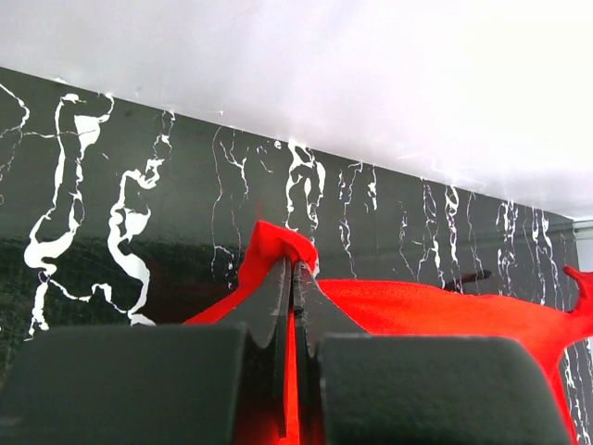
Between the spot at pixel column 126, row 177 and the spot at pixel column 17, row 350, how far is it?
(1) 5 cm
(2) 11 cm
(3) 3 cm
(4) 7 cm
2

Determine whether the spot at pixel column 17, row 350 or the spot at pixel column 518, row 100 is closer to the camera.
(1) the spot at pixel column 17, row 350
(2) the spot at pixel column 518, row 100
1

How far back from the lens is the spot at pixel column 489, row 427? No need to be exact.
3 cm

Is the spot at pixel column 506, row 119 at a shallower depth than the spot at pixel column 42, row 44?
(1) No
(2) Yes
1

